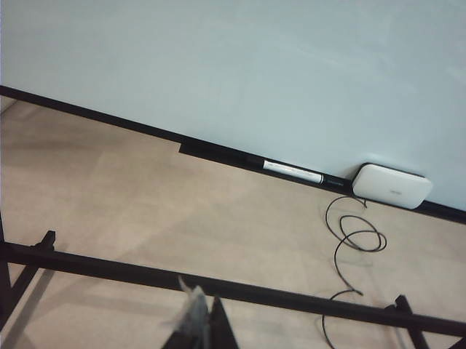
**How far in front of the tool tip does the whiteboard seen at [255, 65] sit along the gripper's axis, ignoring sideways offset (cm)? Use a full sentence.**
Ignoring sideways offset, the whiteboard seen at [255, 65] is ahead of the fingertips along the gripper's axis by 42.0 cm.

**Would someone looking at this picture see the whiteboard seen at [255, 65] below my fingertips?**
No.

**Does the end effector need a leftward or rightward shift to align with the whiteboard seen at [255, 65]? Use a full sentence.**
The lateral correction needed for the whiteboard seen at [255, 65] is to the right.

